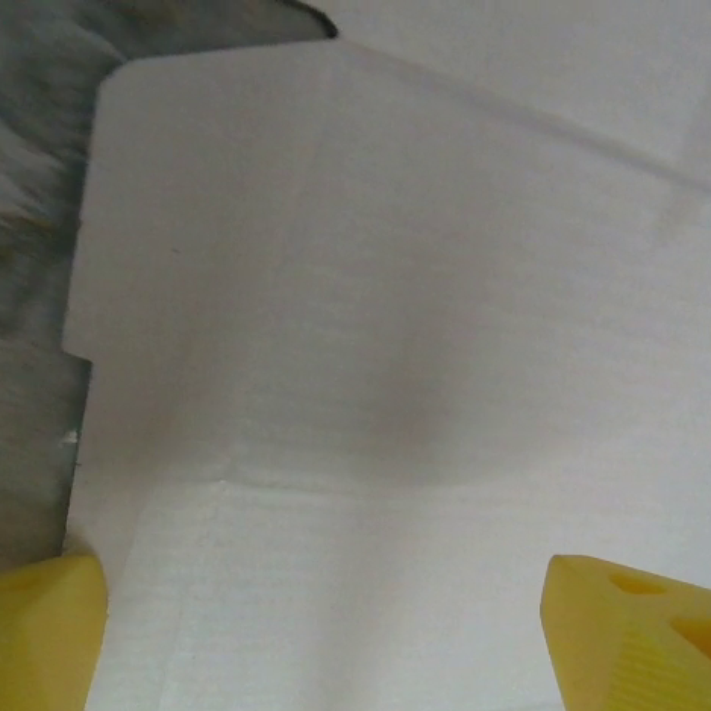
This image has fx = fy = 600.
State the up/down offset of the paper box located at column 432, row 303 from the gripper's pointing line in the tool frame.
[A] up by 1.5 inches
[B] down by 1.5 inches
[A] up by 1.5 inches
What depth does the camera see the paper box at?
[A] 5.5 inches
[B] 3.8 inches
[B] 3.8 inches
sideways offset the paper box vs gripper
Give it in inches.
right by 0.7 inches
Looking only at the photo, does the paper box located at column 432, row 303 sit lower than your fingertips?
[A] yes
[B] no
[B] no
